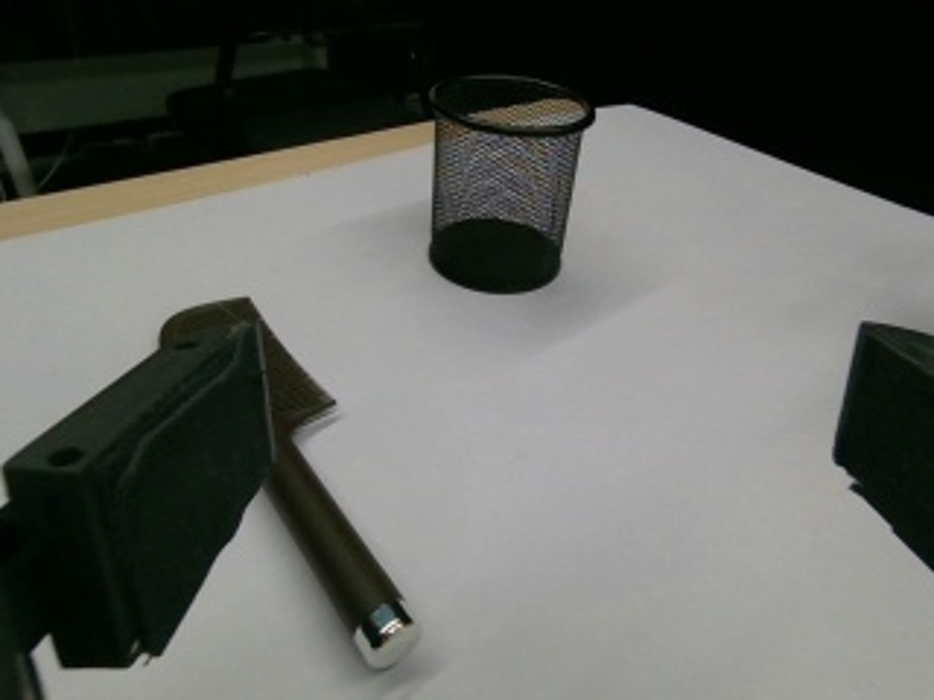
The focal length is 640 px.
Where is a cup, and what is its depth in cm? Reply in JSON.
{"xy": [503, 167], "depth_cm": 32.5}
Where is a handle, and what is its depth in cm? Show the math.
Location: (360, 590)
Endpoints: (310, 562), (357, 534)
Size in the image = sqrt((357 - 310)**2 + (562 - 534)**2) = 55 px
Real size ~ 1.7 cm
Depth = focal length * real size / size in the image = 640 * 1.7 / 55 = 19.8 cm
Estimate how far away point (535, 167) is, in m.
0.33
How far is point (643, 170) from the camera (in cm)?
55.1
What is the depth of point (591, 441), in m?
0.28
